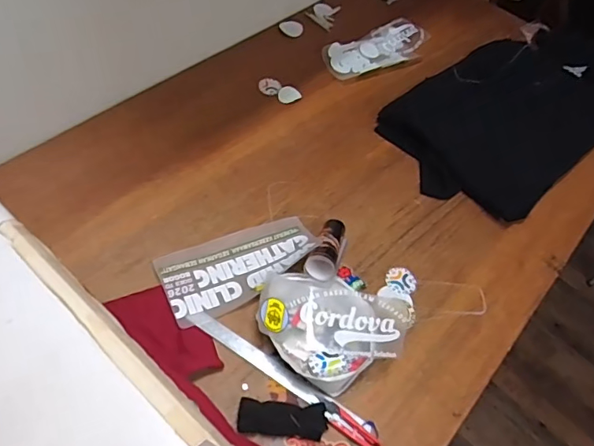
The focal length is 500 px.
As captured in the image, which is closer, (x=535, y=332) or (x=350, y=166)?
(x=350, y=166)

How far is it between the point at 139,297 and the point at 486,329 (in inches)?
23.70

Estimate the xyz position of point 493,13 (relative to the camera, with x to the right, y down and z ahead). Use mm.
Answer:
(583, -620, 1470)

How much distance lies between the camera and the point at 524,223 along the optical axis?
1.027m

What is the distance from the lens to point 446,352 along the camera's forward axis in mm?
847

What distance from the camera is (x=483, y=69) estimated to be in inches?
48.26

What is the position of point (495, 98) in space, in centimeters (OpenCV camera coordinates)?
(47.6, -29.8, 119.4)

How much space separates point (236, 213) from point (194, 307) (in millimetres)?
209

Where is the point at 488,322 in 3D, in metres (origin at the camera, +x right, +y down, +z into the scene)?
(0.341, 0.178, 0.892)

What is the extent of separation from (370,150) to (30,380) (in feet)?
2.567

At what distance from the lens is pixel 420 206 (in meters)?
1.020

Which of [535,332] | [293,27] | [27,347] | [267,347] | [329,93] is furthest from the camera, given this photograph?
[535,332]

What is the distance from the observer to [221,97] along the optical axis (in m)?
1.119

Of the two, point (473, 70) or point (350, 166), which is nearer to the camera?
point (350, 166)

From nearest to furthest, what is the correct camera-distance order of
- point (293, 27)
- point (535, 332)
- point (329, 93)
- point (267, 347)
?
1. point (267, 347)
2. point (329, 93)
3. point (293, 27)
4. point (535, 332)

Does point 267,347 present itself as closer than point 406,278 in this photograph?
Yes

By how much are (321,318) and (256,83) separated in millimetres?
618

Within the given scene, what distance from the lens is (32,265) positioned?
2.077 ft

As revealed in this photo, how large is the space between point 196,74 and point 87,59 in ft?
0.796

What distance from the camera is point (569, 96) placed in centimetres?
124.6

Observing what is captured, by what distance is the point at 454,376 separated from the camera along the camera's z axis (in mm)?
828

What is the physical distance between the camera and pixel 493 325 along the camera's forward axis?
0.892 metres

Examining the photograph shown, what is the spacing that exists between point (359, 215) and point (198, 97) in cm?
45.3
